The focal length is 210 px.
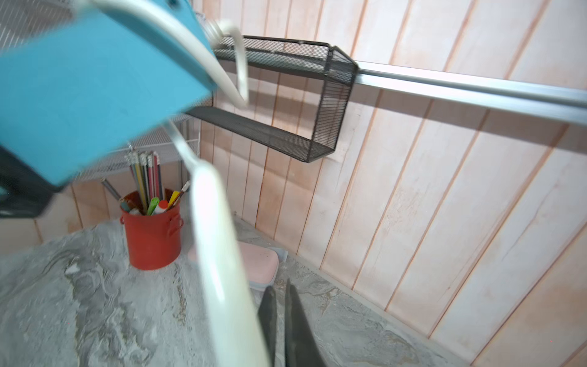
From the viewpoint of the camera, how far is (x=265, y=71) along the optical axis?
450 mm

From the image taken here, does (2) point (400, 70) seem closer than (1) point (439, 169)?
Yes

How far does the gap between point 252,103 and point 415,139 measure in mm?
345

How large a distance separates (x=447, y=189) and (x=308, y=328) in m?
0.365

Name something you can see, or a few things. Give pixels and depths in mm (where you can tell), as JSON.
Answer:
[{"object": "red pencil cup", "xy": [152, 238], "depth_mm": 347}, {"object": "pink case", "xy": [260, 263], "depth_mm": 391}, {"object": "cord", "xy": [243, 66]}]

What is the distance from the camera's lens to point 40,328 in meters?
0.266

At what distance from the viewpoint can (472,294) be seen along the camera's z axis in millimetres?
357

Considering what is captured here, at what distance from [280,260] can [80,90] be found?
0.402 metres

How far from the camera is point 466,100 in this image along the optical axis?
0.879ft

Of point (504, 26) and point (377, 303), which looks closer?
point (504, 26)

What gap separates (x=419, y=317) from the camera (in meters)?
0.404

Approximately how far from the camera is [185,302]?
339mm

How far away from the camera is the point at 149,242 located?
1.142 feet

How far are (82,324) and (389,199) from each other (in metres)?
0.516

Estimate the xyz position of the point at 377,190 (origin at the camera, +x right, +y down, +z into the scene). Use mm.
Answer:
(155, 11, 394)

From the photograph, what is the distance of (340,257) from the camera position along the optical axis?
46.1cm

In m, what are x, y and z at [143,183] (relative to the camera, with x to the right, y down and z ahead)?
(-0.268, -0.001, 0.352)

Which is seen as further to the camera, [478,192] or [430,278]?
[430,278]
